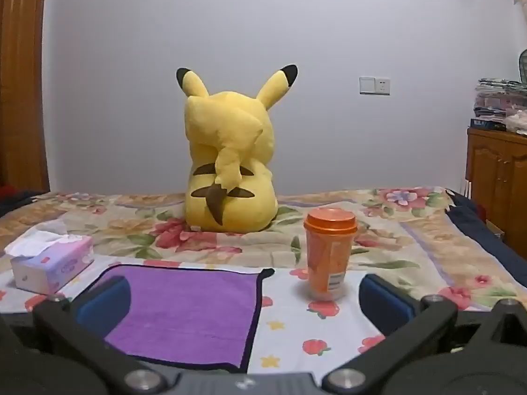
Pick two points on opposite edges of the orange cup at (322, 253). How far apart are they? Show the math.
True span: about 6.5 cm
Edges: (307, 253), (350, 253)
Span in the image = 350 - 307 = 43 px
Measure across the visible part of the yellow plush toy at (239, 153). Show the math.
True span: about 36.0 cm
Edges: (237, 93), (242, 232)
Span in the image = sqrt((242 - 237)^2 + (232 - 93)^2) = 139 px
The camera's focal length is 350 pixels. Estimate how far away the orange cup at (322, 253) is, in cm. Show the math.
Depth = focal length * true span / span in the image = 350 * 6.5 / 43 = 52.9 cm
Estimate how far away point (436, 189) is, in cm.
104.9
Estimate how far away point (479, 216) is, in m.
0.93
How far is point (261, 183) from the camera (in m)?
0.90
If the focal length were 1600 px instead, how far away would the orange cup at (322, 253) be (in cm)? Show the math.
Depth = focal length * true span / span in the image = 1600 * 6.5 / 43 = 241.9 cm
